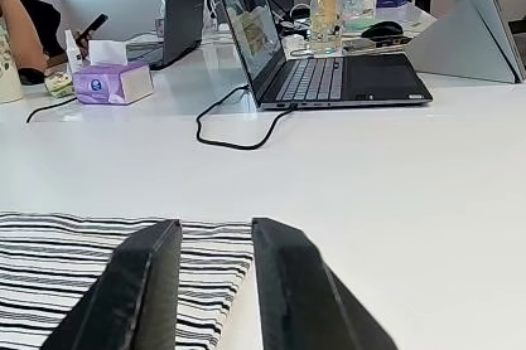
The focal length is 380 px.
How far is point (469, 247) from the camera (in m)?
0.287
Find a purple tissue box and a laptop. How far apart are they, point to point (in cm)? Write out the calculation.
Purple tissue box: pixel (101, 84), depth ≈ 72.1 cm
Laptop: pixel (294, 84), depth ≈ 67.4 cm
Offset across the image ≈ 35.5 cm
Depth offset = 72.1 - 67.4 = 4.7 cm
Distance = √(offset across the image² + depth offset²) = √(35.5² + 4.7²) = 35.8 cm
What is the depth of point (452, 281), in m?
0.260
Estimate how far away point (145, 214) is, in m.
0.370
